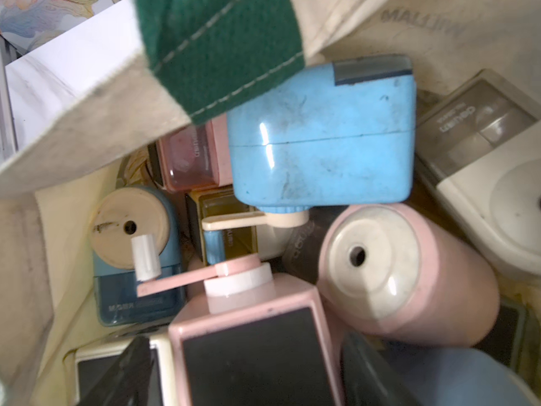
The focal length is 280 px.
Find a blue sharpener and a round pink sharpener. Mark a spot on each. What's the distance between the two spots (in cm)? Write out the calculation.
Blue sharpener: pixel (322, 143), depth ≈ 12.1 cm
Round pink sharpener: pixel (403, 277), depth ≈ 10.8 cm
Difference across the image ≈ 5.7 cm
Depth difference = 12.1 − 10.8 = 1.3 cm
Distance = √(difference across the image² + depth difference²) = √(5.7² + 1.3²) = 5.8 cm
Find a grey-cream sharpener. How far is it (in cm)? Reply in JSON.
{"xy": [525, 183], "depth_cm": 10.3}
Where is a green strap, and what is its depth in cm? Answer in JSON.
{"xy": [217, 34], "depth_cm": 6.6}
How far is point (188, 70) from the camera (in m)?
0.070
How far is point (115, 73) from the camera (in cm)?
6.6
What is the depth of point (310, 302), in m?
0.086
